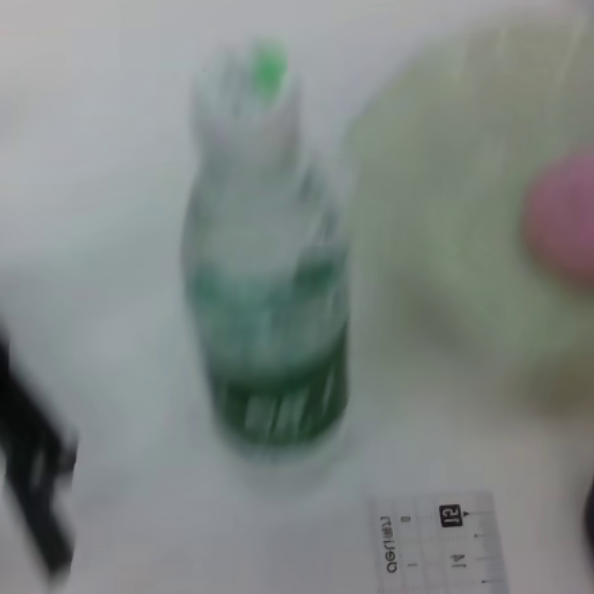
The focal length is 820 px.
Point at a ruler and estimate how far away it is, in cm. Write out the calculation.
Location: (437, 543)
Edges: (375, 549), (499, 542)
Size in pixels = √((499 - 375)² + (549 - 542)²) = 124 px
Actual size ≈ 5.1 cm
Depth = focal length · actual size / size in pixels = 820 · 5.1 / 124 = 33.7 cm
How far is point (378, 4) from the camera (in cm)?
64.0
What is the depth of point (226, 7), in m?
0.663
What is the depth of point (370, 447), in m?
0.382
